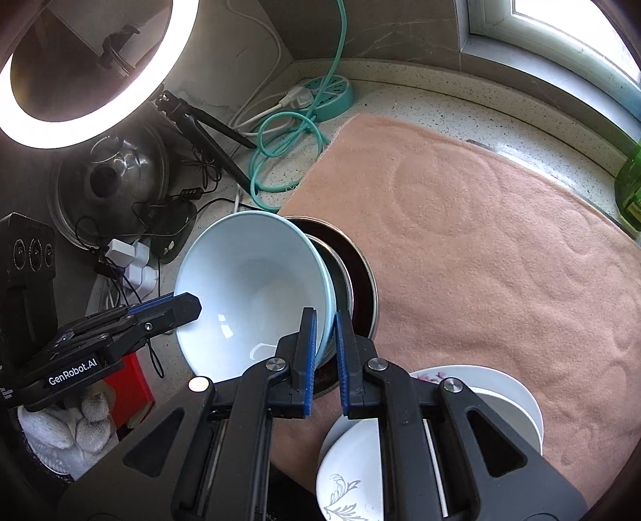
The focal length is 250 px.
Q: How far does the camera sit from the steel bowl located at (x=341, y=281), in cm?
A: 16.6
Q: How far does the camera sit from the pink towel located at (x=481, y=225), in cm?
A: 20.5
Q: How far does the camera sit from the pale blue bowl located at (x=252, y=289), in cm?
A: 16.6
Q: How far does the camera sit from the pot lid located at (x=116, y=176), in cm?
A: 37.1
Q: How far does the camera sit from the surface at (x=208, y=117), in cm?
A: 29.5
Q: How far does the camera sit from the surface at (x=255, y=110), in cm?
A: 41.3
